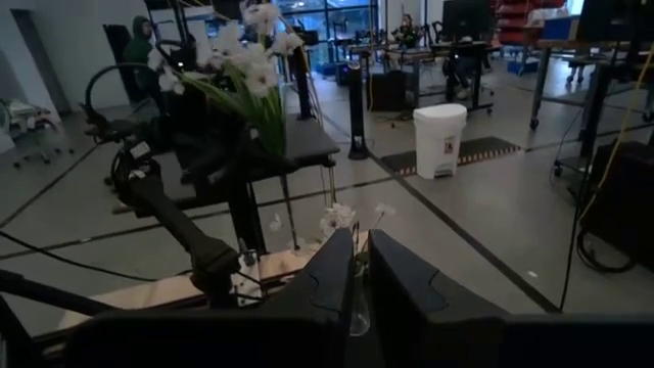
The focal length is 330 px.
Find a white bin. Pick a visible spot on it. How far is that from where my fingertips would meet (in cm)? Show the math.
Where the fingertips would meet: pixel (362, 241), depth ≈ 10.9 cm
White bin: pixel (439, 121), depth ≈ 274.5 cm
Forward = object depth − fingertip depth = 274.5 − 10.9 = 263.6 cm
Right of the fingertips ≈ 90.2 cm
Down from the fingertips ≈ -55.1 cm
Distance = √(forward² + right² + down²) = √(263.6² + 90.2² + (-55.1)²) = 284.0 cm
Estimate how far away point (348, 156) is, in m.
3.67
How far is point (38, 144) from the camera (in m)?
4.20
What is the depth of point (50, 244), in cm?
255.1
